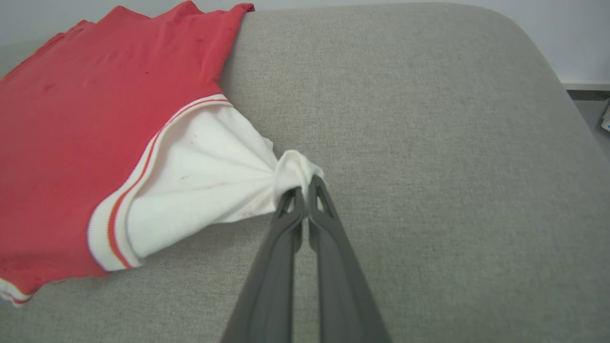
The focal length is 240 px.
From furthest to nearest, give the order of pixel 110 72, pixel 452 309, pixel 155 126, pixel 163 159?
pixel 110 72 → pixel 155 126 → pixel 163 159 → pixel 452 309

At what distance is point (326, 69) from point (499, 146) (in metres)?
0.170

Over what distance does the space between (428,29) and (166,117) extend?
11.99 inches

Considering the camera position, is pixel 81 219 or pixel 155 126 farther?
pixel 155 126

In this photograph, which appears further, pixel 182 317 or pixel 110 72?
pixel 110 72

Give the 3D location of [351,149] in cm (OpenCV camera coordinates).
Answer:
(3.9, -1.7, 19.3)

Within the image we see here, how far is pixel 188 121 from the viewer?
0.192 metres

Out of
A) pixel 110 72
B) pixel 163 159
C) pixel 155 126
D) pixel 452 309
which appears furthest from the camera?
pixel 110 72

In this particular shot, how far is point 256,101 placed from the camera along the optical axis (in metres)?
0.222

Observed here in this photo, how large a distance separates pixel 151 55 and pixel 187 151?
187 mm

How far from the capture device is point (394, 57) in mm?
243

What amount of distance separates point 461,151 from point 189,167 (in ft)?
0.701

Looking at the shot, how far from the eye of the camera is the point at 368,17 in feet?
0.943

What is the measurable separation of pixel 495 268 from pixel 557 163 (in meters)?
0.114

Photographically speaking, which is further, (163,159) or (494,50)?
(494,50)

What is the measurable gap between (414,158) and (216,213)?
15.5 centimetres

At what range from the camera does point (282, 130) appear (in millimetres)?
205

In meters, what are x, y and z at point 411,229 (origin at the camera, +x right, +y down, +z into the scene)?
(0.075, 0.043, 0.164)

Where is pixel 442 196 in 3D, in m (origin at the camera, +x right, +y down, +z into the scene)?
(0.104, 0.020, 0.173)

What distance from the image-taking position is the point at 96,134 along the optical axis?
0.718 ft

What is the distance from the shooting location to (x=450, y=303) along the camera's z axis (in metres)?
0.144

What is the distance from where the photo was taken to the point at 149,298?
0.154 metres

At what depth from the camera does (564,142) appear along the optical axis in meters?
0.193
